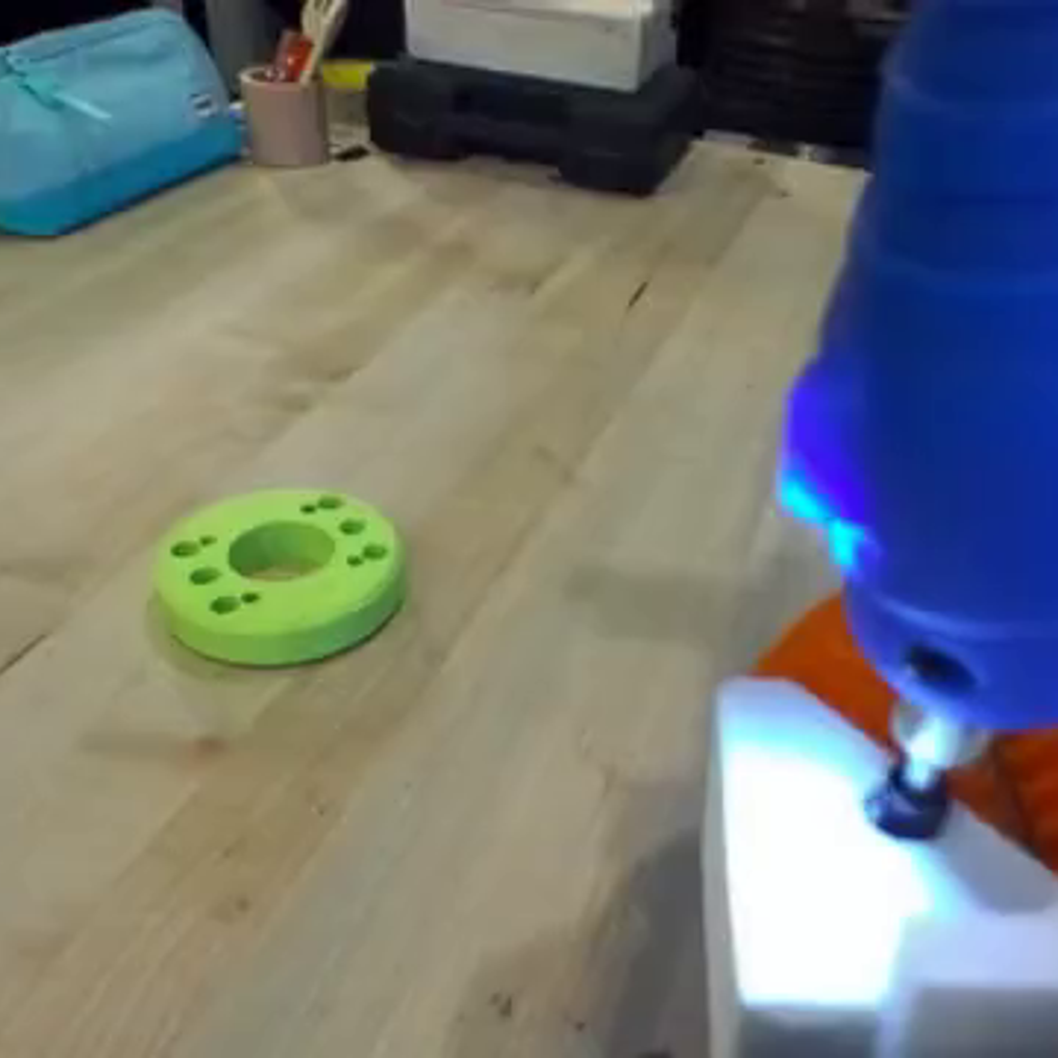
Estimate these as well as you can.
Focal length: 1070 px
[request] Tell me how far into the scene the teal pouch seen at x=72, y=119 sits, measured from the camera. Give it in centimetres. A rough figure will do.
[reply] Approximately 66 cm.
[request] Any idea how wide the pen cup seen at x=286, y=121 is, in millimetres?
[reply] Approximately 53 mm.
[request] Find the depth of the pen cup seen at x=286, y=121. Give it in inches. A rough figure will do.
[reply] Approximately 31 in.
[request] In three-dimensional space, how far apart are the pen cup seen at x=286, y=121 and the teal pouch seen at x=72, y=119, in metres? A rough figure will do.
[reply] Approximately 0.16 m.
